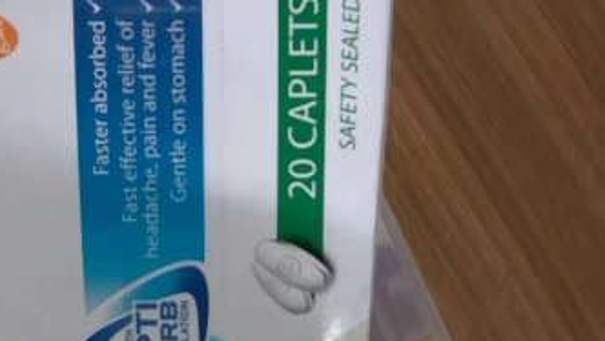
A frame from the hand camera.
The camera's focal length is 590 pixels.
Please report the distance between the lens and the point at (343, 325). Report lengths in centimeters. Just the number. 7.2
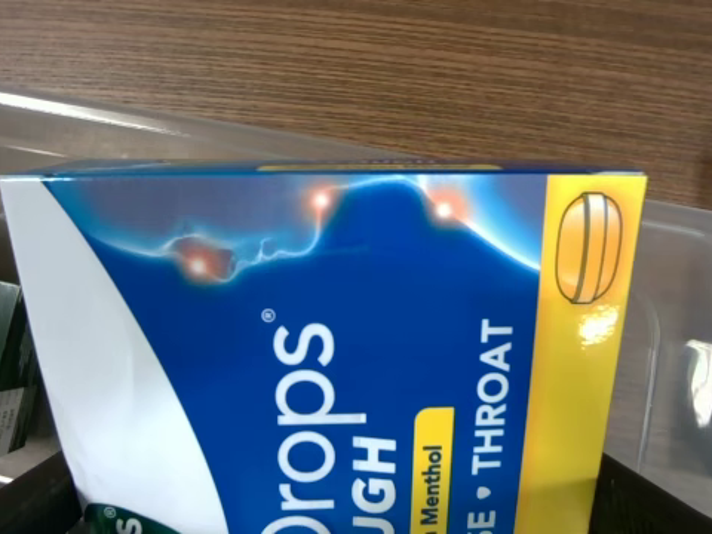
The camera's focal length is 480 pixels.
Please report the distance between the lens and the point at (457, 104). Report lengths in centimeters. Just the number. 19.4
